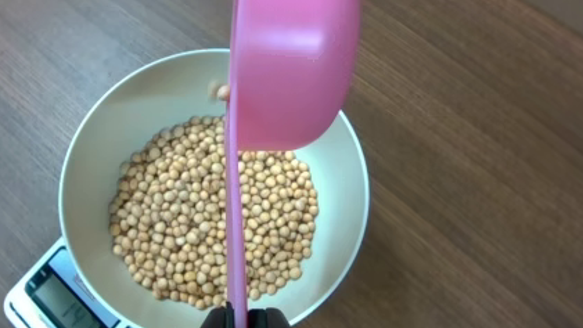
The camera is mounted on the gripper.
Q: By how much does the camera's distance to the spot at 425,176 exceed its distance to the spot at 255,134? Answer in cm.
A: Close to 23.6 cm.
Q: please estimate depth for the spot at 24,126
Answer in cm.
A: Around 34.7 cm.
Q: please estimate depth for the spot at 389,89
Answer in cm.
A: It's 38.6 cm away.
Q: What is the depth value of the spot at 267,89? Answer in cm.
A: That's 11.6 cm.
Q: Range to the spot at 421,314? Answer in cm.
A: About 32.5 cm from the camera.
